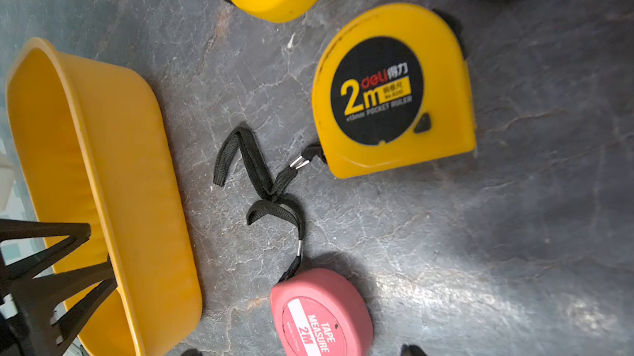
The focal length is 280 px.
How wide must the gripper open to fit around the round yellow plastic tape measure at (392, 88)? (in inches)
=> About 2.2 in, judging by the image.
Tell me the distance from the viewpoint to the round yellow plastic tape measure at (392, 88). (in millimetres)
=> Roughly 100 mm.
